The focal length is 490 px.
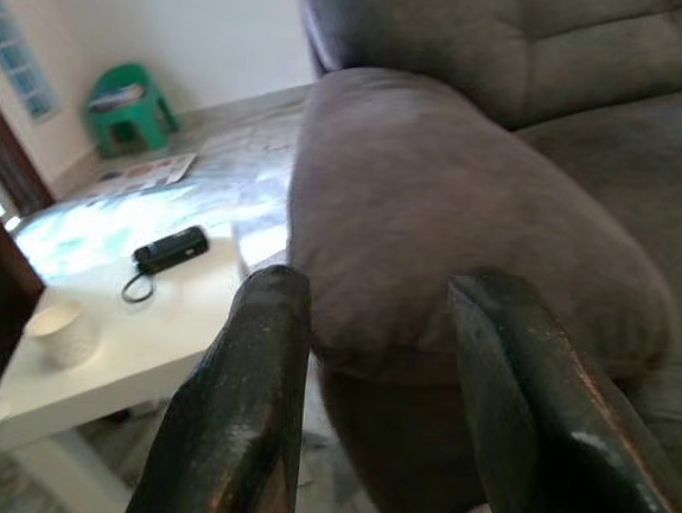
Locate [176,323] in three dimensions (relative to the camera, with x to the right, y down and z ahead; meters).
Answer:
(-0.225, 0.091, 0.656)

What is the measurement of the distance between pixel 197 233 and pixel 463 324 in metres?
0.78

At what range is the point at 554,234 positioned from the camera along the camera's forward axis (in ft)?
0.97

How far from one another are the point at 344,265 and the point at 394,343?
5.6cm

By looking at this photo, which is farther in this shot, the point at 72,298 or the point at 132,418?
the point at 132,418

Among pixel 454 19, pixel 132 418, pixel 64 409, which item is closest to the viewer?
pixel 64 409

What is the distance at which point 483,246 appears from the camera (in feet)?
0.93

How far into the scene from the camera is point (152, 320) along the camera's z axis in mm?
674

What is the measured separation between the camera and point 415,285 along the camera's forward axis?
10.95 inches

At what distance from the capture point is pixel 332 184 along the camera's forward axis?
1.228ft

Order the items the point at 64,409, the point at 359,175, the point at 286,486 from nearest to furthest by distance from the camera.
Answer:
the point at 286,486, the point at 359,175, the point at 64,409

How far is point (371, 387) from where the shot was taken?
32.1 centimetres

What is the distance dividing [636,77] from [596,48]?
0.282 feet

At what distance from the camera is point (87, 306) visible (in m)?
0.74

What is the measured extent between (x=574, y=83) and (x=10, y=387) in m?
0.93

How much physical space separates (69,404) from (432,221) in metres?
0.53

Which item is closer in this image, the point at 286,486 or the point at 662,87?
the point at 286,486

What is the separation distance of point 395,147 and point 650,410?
28.3 cm

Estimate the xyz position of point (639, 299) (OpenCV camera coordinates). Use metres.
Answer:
(0.185, 0.027, 0.293)

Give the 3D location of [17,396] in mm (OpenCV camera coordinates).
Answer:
(-408, 175, 604)

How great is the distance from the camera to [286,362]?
0.214ft

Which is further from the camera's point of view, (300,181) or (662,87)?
(662,87)

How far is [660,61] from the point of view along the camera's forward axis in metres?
0.77
